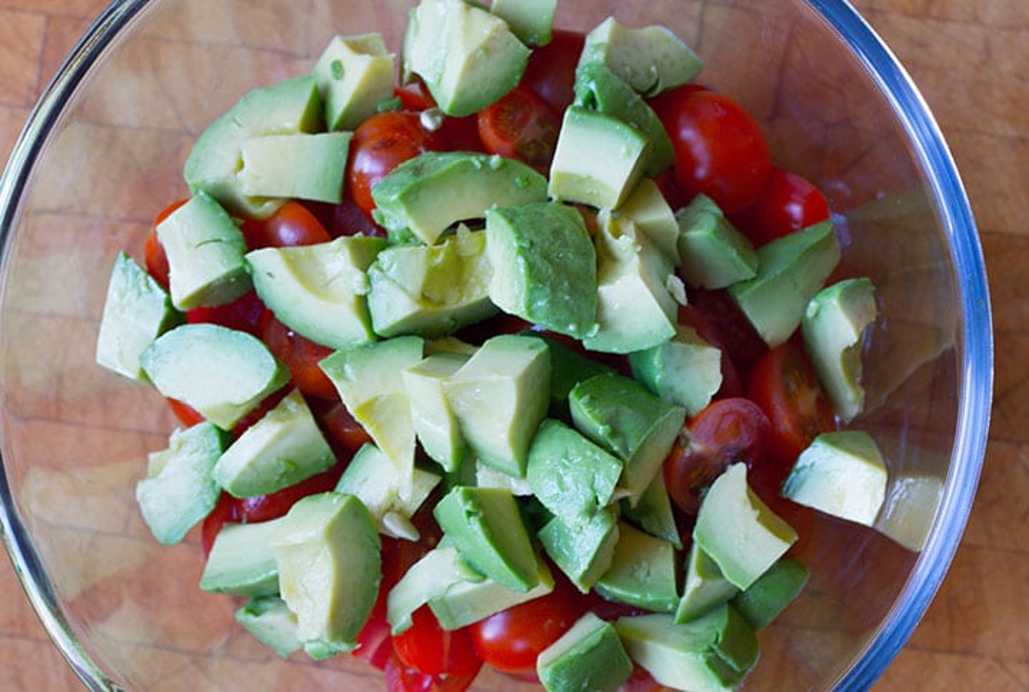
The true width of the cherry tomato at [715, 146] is 0.8 inches.
